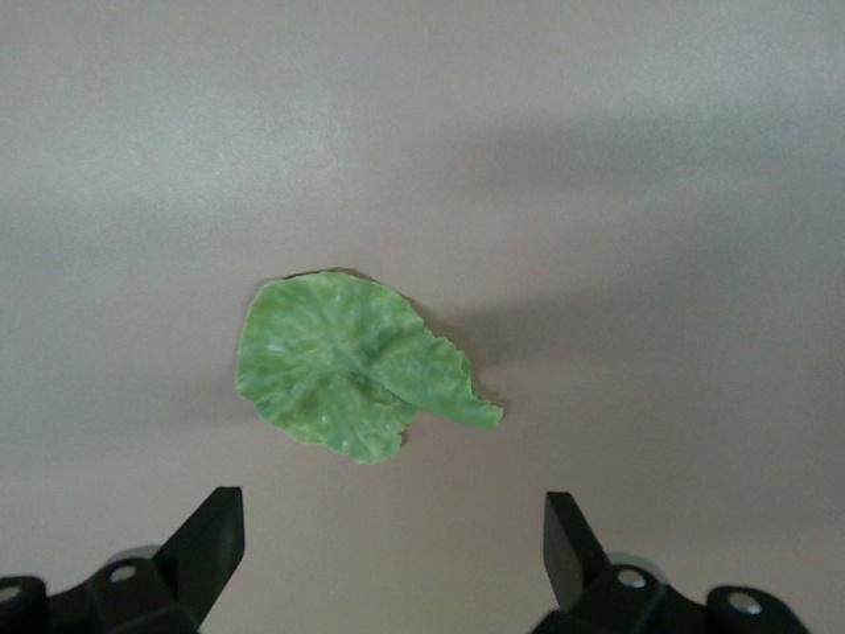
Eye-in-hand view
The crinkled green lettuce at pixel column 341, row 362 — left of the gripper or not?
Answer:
yes
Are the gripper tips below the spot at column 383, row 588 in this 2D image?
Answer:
No.
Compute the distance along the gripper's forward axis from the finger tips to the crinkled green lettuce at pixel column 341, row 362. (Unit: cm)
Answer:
Roughly 11.9cm.
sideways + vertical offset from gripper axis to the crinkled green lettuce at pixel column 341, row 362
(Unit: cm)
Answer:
Left: 3.7cm, up: 3.0cm.
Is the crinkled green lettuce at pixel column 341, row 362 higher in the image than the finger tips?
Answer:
Yes.
